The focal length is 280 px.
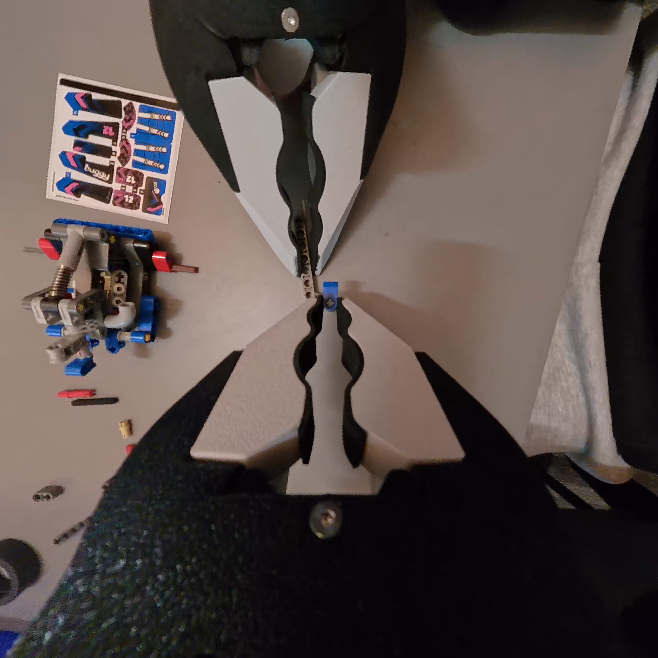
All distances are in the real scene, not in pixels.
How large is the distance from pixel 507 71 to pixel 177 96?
0.649 ft

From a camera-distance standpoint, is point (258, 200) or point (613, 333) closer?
point (258, 200)

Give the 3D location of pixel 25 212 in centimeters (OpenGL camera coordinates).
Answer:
(-20.9, 8.0, -19.0)

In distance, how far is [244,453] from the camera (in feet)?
0.21

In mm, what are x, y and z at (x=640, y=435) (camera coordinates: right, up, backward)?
(260, -89, -230)

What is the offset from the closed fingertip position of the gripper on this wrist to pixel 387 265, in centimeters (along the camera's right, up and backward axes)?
(4.0, 2.9, -3.5)

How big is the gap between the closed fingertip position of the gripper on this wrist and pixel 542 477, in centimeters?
96.9

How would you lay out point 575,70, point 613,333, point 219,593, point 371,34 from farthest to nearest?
point 613,333 → point 575,70 → point 371,34 → point 219,593

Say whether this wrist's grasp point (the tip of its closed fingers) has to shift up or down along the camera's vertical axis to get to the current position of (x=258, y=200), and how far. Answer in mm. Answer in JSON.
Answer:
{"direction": "up", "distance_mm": 49}

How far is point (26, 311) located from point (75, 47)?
178 millimetres

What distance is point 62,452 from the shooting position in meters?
0.21

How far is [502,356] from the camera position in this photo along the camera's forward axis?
19.2 centimetres

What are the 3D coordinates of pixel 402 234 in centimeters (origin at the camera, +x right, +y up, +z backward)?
(5.0, 6.4, -18.6)

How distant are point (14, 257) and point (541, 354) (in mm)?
373

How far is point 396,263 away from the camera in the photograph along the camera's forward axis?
0.616ft

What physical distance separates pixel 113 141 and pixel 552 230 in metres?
0.30

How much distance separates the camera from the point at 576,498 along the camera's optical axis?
702 millimetres

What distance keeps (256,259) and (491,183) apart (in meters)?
0.16

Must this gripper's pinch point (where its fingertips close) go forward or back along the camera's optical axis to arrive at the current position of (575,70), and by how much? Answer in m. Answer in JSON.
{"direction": "forward", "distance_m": 0.020}

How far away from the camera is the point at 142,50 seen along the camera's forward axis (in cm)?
17.8

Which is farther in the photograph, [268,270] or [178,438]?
[268,270]

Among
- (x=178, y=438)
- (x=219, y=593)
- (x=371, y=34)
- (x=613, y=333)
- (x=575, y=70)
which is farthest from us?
(x=613, y=333)

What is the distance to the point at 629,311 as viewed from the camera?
0.21 meters

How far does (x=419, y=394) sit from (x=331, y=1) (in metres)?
0.13

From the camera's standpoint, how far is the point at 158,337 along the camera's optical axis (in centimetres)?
19.7

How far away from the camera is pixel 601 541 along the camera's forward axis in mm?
242

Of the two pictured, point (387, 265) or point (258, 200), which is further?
point (387, 265)
